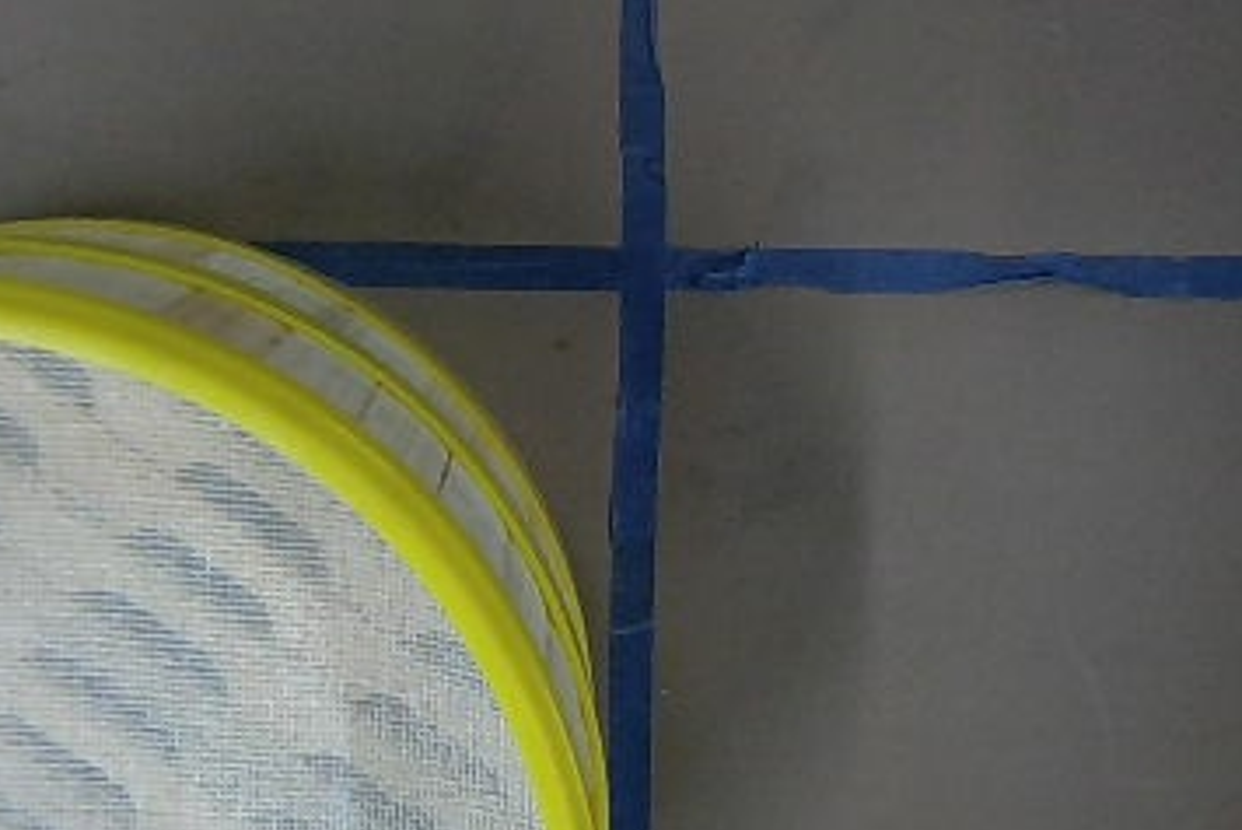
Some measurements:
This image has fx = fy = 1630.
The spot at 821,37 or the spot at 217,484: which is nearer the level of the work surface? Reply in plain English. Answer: Of the spot at 821,37 and the spot at 217,484, the spot at 821,37 is lower.
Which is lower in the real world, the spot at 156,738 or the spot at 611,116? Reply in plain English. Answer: The one that's lower is the spot at 611,116.
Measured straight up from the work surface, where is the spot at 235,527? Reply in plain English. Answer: Relative to the work surface, the height of the spot at 235,527 is 88 mm.
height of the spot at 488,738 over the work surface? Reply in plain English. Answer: Relative to the work surface, the height of the spot at 488,738 is 95 mm.
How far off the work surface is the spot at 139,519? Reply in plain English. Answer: Relative to the work surface, the height of the spot at 139,519 is 87 mm.
